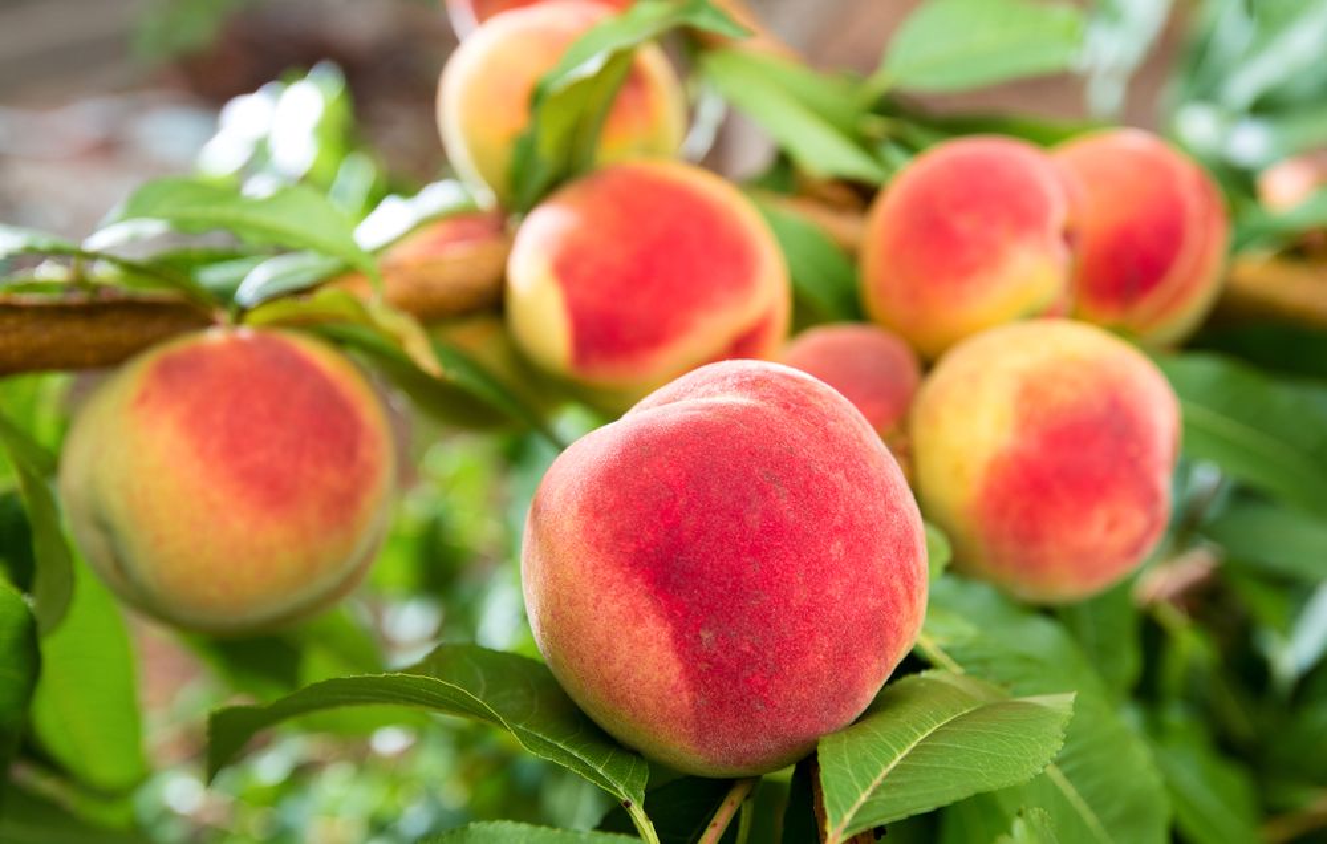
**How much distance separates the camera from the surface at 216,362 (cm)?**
38.7 cm

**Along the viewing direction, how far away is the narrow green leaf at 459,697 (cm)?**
28.0 cm

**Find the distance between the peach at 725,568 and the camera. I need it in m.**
0.276 m

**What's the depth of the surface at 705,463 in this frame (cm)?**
27.9 cm

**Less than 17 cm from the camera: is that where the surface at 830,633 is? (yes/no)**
no

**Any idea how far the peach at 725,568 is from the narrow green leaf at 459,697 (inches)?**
2.0 in

